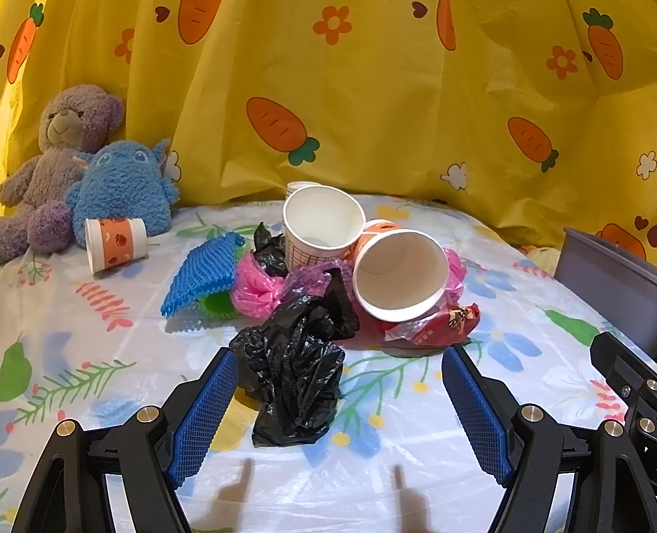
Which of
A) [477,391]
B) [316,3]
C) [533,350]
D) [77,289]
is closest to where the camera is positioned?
[477,391]

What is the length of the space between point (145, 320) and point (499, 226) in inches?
27.95

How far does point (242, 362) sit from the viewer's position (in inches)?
7.18

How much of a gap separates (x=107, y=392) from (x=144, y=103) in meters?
0.500

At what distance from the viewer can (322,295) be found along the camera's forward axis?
20.2 centimetres

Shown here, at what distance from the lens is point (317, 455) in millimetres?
166

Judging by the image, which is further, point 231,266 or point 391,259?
point 231,266

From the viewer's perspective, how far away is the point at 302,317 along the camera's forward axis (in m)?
0.183

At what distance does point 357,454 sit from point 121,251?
34.8cm

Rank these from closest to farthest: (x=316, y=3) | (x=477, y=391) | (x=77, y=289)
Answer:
(x=477, y=391) < (x=77, y=289) < (x=316, y=3)

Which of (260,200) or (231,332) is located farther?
(260,200)

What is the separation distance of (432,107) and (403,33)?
0.141 m

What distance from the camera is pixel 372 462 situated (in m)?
0.163

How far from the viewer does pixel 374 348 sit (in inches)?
10.09

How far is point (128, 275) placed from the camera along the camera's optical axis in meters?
0.336

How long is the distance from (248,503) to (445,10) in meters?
0.655

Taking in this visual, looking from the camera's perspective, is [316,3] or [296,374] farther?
[316,3]

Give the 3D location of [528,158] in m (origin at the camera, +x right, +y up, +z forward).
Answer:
(0.465, 0.255, 0.600)

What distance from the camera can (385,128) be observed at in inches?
20.44

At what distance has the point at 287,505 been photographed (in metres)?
0.134

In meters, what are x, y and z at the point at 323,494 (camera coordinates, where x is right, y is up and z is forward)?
(-0.004, -0.127, 0.142)

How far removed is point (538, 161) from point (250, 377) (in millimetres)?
757

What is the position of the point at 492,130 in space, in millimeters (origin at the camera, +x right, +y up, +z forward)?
(353, 298, 576)
